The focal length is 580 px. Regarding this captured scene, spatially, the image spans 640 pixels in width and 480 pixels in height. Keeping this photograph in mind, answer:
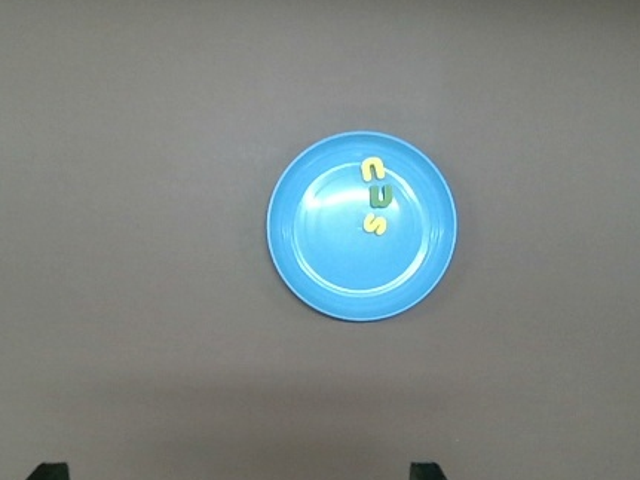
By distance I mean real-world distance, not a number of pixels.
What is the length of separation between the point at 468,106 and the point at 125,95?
0.373 metres

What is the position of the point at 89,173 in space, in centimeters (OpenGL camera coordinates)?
(-25.4, 7.4, -61.9)

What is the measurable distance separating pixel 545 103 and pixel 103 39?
19.15 inches

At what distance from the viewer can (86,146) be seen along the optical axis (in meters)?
0.619

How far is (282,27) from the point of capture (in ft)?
2.067

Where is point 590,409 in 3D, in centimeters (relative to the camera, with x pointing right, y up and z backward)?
(29.2, -18.4, -63.7)

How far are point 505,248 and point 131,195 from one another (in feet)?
1.349

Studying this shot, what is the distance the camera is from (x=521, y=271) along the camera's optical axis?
0.636 meters

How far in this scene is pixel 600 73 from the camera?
0.643 meters

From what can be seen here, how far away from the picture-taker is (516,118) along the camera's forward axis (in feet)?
2.095

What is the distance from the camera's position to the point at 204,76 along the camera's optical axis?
2.053 ft

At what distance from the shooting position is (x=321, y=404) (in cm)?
62.5

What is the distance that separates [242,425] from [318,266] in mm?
194

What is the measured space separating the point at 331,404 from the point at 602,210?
359 millimetres

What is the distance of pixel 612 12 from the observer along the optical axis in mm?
644

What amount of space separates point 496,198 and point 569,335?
16.8 cm

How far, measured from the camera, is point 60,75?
2.033ft

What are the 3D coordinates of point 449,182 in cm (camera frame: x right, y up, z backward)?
(13.8, 6.2, -63.5)
